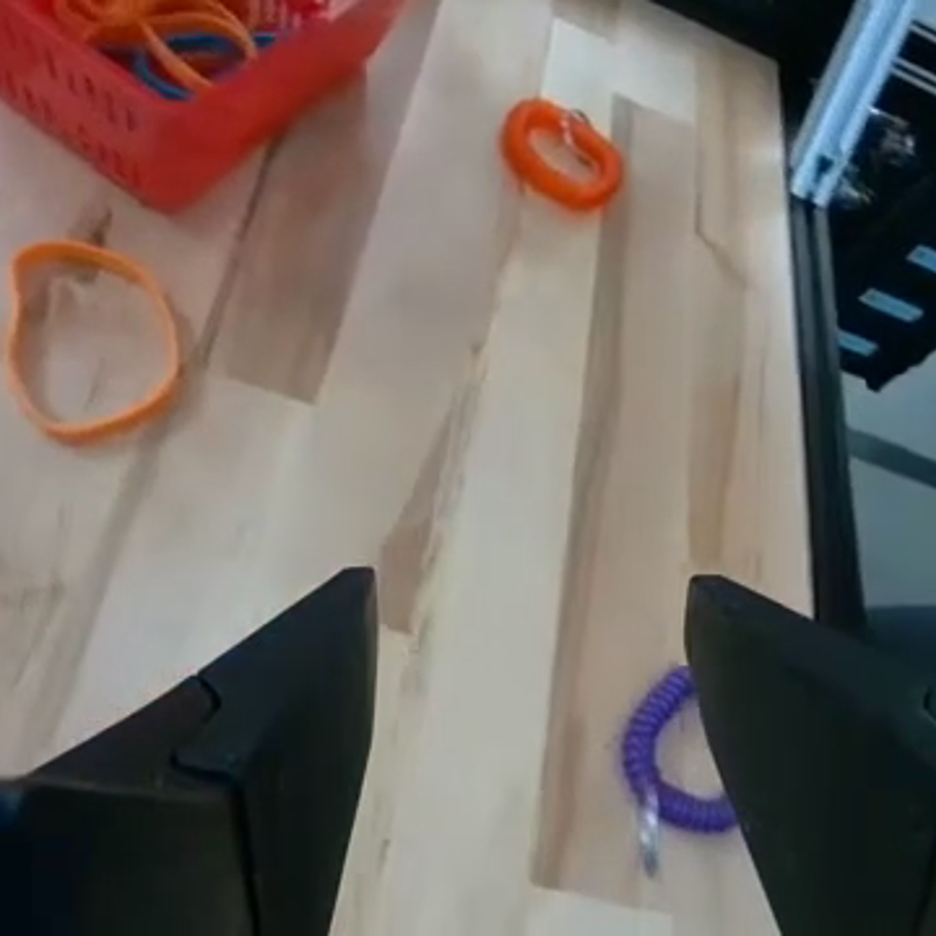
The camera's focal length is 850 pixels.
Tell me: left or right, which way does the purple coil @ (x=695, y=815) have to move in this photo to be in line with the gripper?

Left

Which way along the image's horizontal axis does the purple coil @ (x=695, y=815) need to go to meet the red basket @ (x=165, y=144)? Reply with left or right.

Left

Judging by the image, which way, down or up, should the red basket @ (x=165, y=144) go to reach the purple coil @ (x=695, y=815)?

Down

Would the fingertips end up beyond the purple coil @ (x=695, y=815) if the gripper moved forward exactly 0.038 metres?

No

